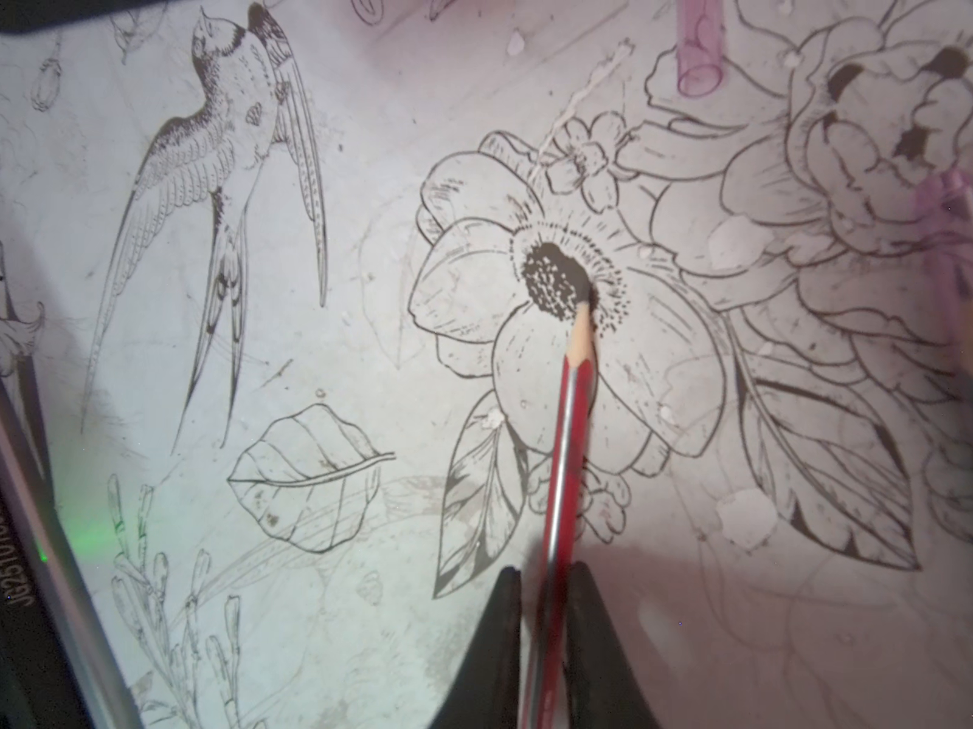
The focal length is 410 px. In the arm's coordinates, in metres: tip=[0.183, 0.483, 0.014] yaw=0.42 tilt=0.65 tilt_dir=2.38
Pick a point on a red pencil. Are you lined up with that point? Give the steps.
Red pencil: at (568, 429)
Going straight down, the gripper lands at: (545, 589)
Offset right in the image ≈ 0.006 m
Offset up in the image ≈ 0.035 m
Image right, in the arm's axes = (cos(yaw), sin(yaw)) = (cos(0.42), sin(0.42)) = (0.913, 0.408)
Image up, in the arm's axes = (-sin(yaw), cos(yaw)) = (-0.408, 0.913)
Move = offset right × image right + offset up × image up = 0.006 × (0.913, 0.408) + 0.035 × (-0.408, 0.913) = (-0.009, 0.034) m
Target = tip + move = (0.183, 0.483) + (-0.009, 0.034) = (0.174, 0.517) m
Distance to move = √((-0.009)² + 0.034²) = 0.035 m
Lined up (within 0.02 m)? 0.035 ≥ 0.02, so no
